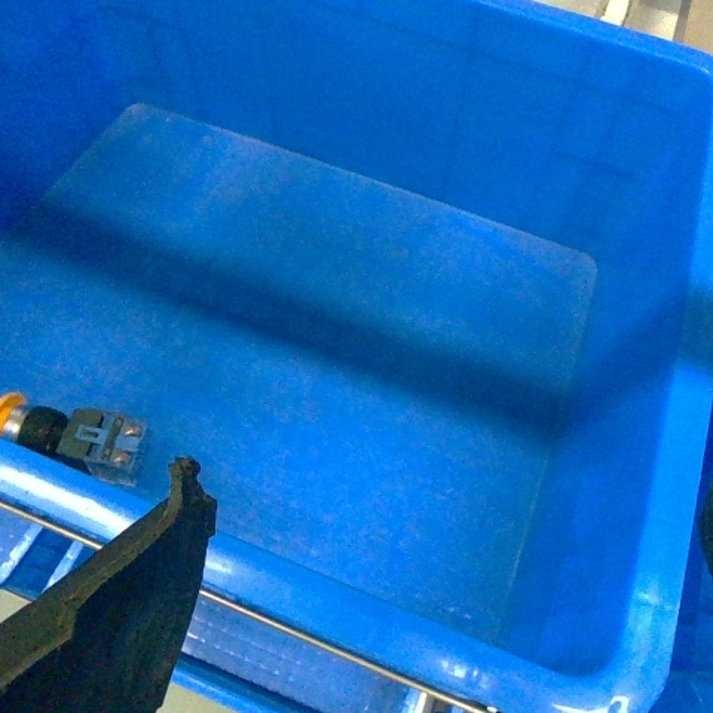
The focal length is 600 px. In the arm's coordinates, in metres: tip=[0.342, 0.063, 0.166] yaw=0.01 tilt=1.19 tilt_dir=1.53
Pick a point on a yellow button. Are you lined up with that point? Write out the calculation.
Yellow button: at (60, 431)
Spot straight below the gripper: (398, 631)
Offset right in the image: about -0.169 m
Offset up in the image: about 0.119 m
Image right, in the arm's axes = (cos(yaw), sin(yaw)) = (cos(0.01), sin(0.01)) = (1.000, 0.010)
Image up, in the arm's axes = (-sin(yaw), cos(yaw)) = (-0.010, 1.000)
Move = offset right * image right + offset up * image up = -0.169 * (1.000, 0.010) + 0.119 * (-0.010, 1.000) = (-0.170, 0.117) m
Target = tip + move = (0.342, 0.063) + (-0.170, 0.117) = (0.172, 0.180) m
Length of the move = sqrt((-0.170)^2 + 0.117^2) = 0.206 m
Lined up (within 0.02 m)? 0.206 >= 0.02, so no
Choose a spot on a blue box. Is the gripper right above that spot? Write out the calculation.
Blue box: at (691, 223)
Spot straight below the gripper: (398, 631)
Offset right in the image: about 0.124 m
Offset up in the image: about 0.172 m
Image right, in the arm's axes = (cos(yaw), sin(yaw)) = (cos(0.01), sin(0.01)) = (1.000, 0.010)
Image up, in the arm's axes = (-sin(yaw), cos(yaw)) = (-0.010, 1.000)
Move = offset right * image right + offset up * image up = 0.124 * (1.000, 0.010) + 0.172 * (-0.010, 1.000) = (0.122, 0.173) m
Target = tip + move = (0.342, 0.063) + (0.122, 0.173) = (0.464, 0.236) m
Length of the move = sqrt(0.122^2 + 0.173^2) = 0.212 m
Lined up (within 0.02 m)? 0.212 >= 0.02, so no
